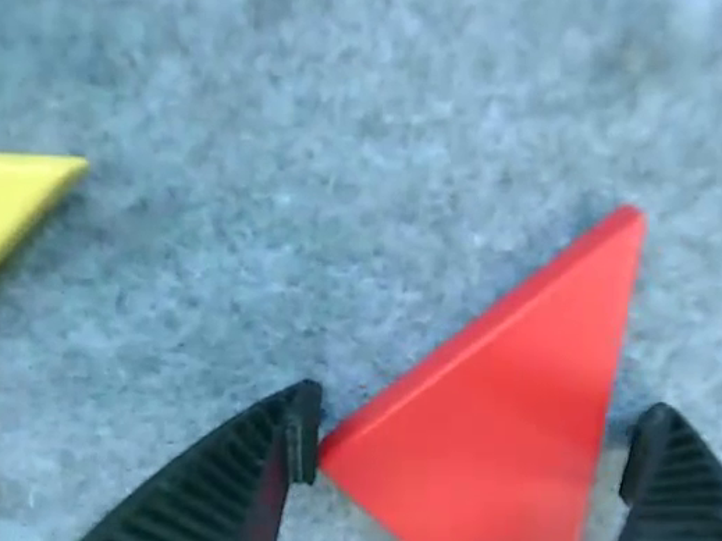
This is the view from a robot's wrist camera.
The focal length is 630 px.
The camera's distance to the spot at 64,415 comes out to 11.4 cm.
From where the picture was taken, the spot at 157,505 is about 8.6 cm away.
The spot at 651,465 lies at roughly 9.5 cm from the camera.
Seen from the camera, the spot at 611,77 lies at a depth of 9.2 cm.
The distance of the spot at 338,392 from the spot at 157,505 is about 3.7 cm.
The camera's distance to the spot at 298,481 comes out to 10.7 cm.
